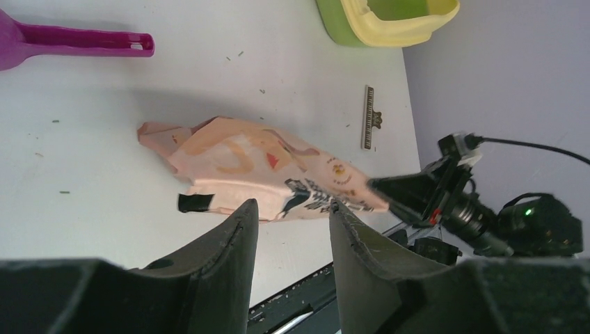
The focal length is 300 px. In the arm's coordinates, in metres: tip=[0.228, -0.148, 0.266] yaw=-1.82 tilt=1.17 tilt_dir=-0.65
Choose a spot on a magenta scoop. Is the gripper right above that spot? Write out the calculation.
Magenta scoop: at (27, 41)
Going straight down, the gripper lands at: (141, 205)
Error right in the image ≈ -0.110 m
Error up in the image ≈ 0.147 m
Image right, in the arm's axes = (cos(yaw), sin(yaw)) = (cos(-1.82), sin(-1.82)) = (-0.247, -0.969)
Image up, in the arm's axes = (-sin(yaw), cos(yaw)) = (0.969, -0.247)
Move = error right × image right + error up × image up = -0.110 × (-0.247, -0.969) + 0.147 × (0.969, -0.247) = (0.170, 0.070) m
Target = tip + move = (0.228, -0.148) + (0.170, 0.070) = (0.398, -0.078) m
Length of the move = √(0.170² + 0.070²) = 0.184 m
Lined up (within 0.02 m)? 0.184 ≥ 0.02, so no
